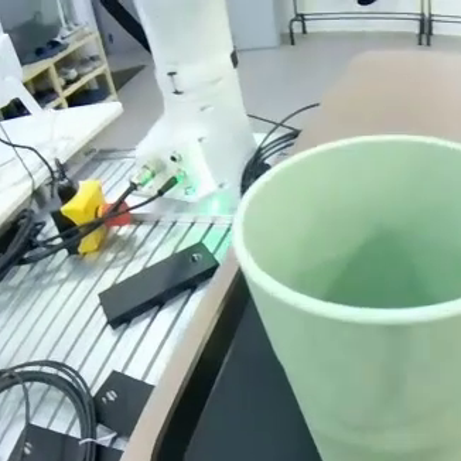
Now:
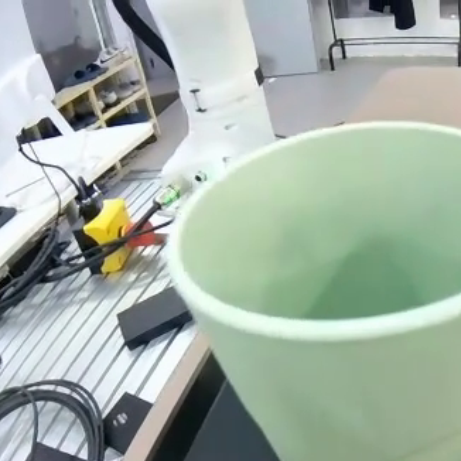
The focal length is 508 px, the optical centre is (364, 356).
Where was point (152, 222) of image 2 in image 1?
[127, 202]
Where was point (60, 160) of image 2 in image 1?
[31, 141]
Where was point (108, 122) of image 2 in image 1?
[68, 99]
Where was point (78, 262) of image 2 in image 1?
[55, 243]
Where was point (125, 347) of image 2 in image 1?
[107, 326]
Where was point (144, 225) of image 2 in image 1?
[121, 205]
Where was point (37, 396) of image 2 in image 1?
[24, 377]
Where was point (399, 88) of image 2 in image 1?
[371, 71]
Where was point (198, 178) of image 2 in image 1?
[173, 159]
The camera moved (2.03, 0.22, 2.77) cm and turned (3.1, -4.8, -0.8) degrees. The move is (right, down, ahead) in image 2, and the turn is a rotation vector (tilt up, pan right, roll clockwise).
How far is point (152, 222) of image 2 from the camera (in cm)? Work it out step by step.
In image 1: (127, 202)
Lens distortion: too large to triangulate
Depth by eye ~ 65.6 cm
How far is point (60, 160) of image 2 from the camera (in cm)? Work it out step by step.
In image 1: (31, 141)
Lens distortion: too large to triangulate
Depth by eye ~ 85.0 cm
